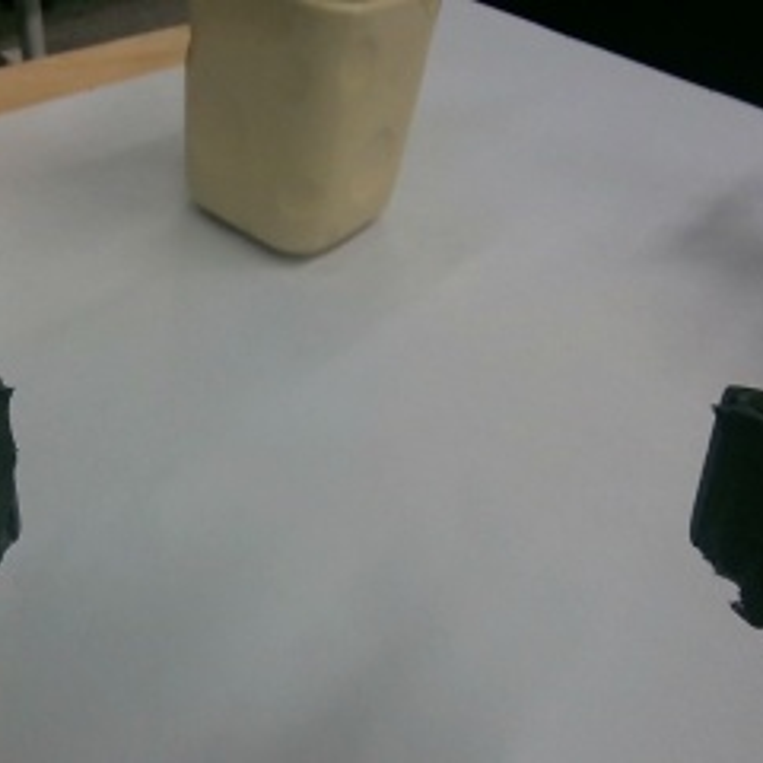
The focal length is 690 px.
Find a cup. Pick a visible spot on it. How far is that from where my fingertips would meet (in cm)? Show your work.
Where the fingertips would meet: pixel (347, 427), depth ~ 11.4 cm
Cup: pixel (303, 116), depth ~ 26.2 cm
Ahead = object depth - fingertip depth = 26.2 - 11.4 = 14.8 cm
Right of the fingertips ~ -0.4 cm
Down from the fingertips ~ -10.9 cm
Distance = sqrt(ahead**2 + right**2 + down**2) = sqrt(14.8**2 + (-0.4)**2 + (-10.9)**2) = 18.4 cm
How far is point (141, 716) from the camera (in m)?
0.171
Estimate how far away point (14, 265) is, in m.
0.288
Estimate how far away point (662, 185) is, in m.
0.417
